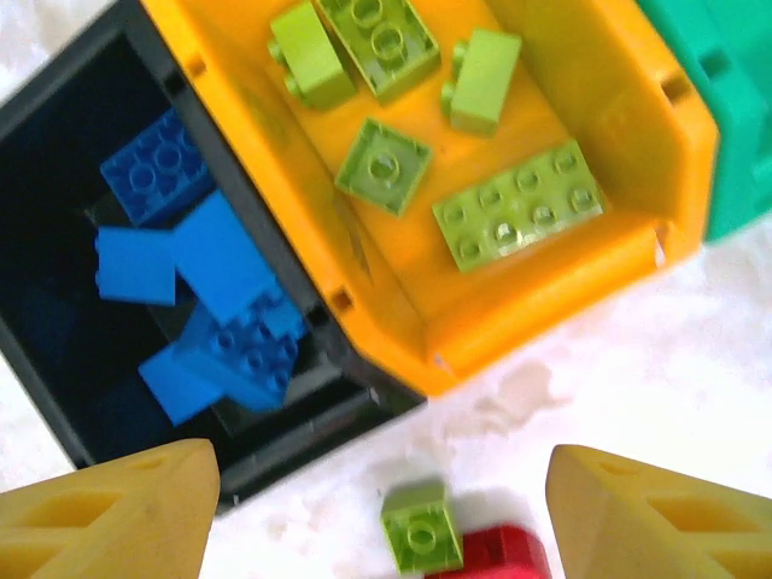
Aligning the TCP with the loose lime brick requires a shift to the right.
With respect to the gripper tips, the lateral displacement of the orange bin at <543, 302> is 6.1 cm to the right.
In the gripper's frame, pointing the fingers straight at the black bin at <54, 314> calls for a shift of 13.7 cm to the left and 2.2 cm down.
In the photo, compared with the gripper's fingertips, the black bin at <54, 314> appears higher.
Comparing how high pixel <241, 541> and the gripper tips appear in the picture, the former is lower.
